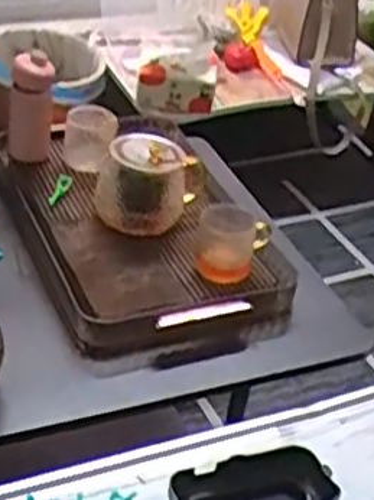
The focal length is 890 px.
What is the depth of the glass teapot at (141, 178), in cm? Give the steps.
Edge pixels: (141, 132), (141, 236)
Physical size ≈ 11.6 cm
Size in the image = 236 - 132 = 104 px
Distance = focal length × physical size / size in the image = 890 × 11.6 / 104 = 99.3 cm
